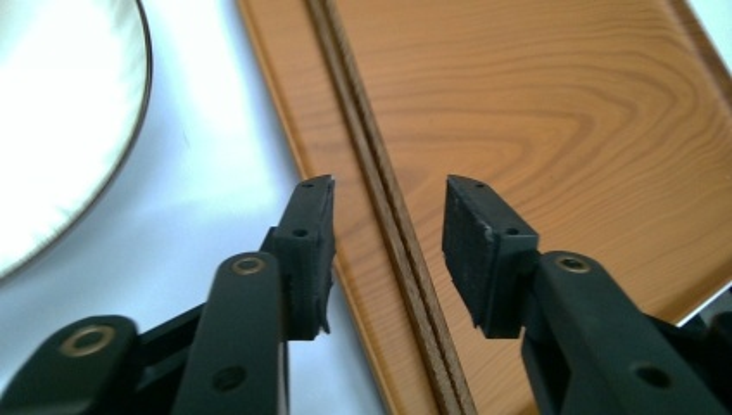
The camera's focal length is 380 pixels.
Operator: What's the camera depth reading for pixel <187, 166>? Tell me briefly.
Robot: About 14.9 centimetres from the camera.
Operator: Depth check: is pixel <662, 66> in front of pixel <145, 213> from the camera's point of view?
Robot: no
Operator: Checking: how far is pixel <368, 395> from my camera right now? Tell me briefly.
Robot: 15.1 centimetres, roughly.
Operator: Work out which of pixel <199, 33> and pixel <33, 234> is closer to the camera. Answer in a sentence.
Robot: Pixel <33, 234> is the nearer one.
Operator: distance from camera to pixel <342, 346>? Tell me briefly.
Robot: 15.2 centimetres, roughly.
